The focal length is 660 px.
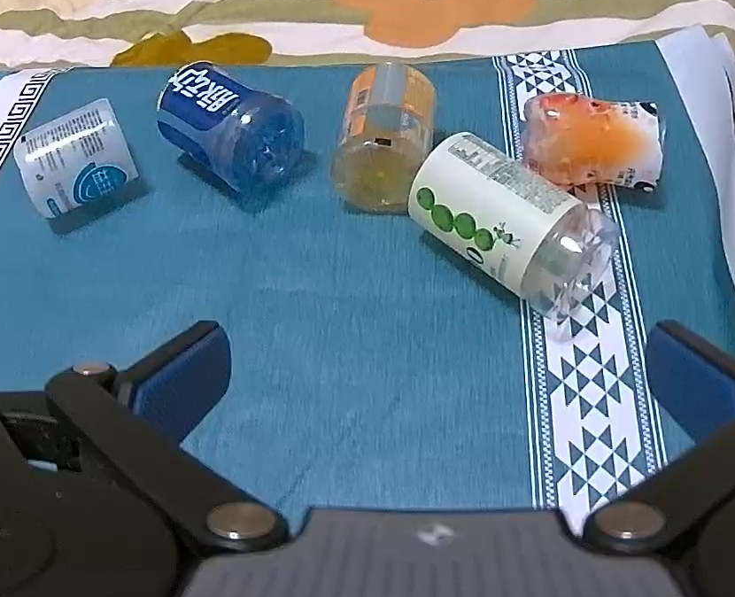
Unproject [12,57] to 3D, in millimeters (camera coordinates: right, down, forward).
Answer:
(-560, -342, 867)

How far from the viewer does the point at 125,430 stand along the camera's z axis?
80mm

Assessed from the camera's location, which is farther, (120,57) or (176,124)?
(120,57)

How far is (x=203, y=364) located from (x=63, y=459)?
0.120 ft

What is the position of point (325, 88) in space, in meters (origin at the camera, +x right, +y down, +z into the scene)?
(-0.034, -0.160, 0.487)

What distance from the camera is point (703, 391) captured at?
105 mm

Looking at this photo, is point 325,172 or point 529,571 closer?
point 529,571

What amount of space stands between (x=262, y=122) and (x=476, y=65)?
0.202 m

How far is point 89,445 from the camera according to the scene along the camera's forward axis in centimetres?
7.8

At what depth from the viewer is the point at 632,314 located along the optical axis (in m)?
0.359

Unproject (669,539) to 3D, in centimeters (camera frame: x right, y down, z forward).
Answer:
(2.8, 2.5, 5.6)

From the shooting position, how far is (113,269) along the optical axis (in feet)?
1.331

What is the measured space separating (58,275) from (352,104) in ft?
0.739

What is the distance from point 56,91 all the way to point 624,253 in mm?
475

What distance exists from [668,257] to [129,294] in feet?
1.094

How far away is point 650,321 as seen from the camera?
355mm

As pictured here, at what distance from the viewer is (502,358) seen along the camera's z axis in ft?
1.161

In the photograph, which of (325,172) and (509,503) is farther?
(325,172)

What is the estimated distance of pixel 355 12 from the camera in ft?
2.788

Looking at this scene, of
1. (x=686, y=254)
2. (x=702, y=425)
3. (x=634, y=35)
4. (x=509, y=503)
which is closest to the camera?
(x=702, y=425)

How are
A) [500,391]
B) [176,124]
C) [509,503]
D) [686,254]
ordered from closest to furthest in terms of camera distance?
1. [509,503]
2. [500,391]
3. [686,254]
4. [176,124]

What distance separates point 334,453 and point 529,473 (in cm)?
9.8

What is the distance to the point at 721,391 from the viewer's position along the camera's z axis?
98 millimetres
